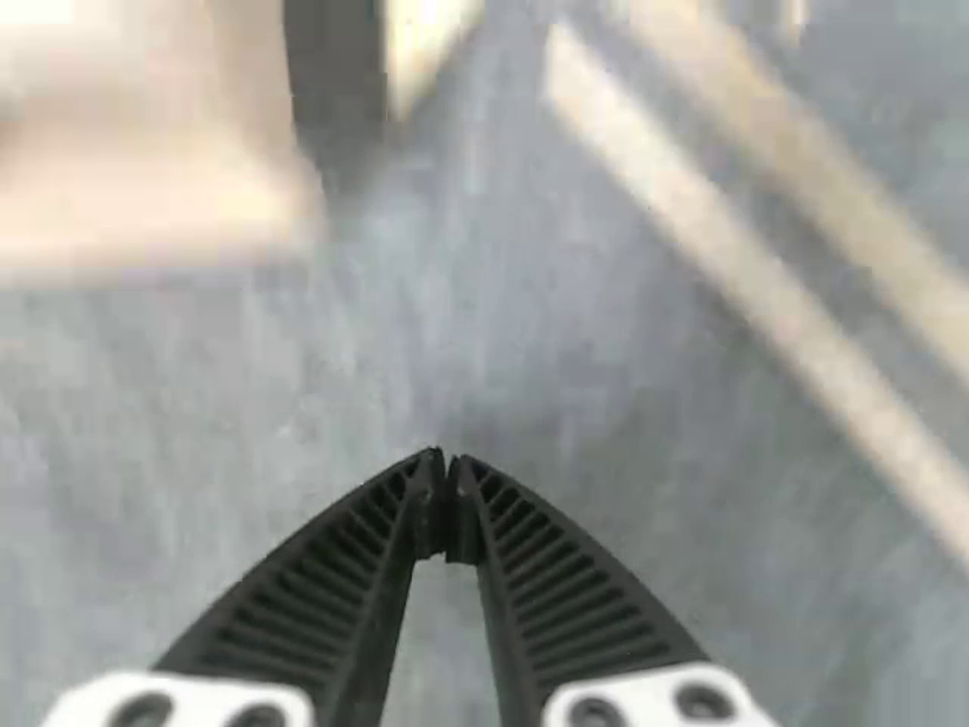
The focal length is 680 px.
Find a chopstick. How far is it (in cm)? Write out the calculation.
Pixel: (757, 271)
Edge pixels: (741, 315), (791, 270)
Apparent size = √((791 − 741)² + (315 − 270)²) = 67 px
True size ≈ 1.4 cm
Distance = focal length × true size ÷ apparent size = 680 × 1.4 ÷ 67 = 14.2 cm
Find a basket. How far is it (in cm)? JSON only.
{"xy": [144, 144], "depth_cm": 15.8}
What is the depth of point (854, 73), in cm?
15.5
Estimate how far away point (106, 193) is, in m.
0.16
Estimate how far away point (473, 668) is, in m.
0.14
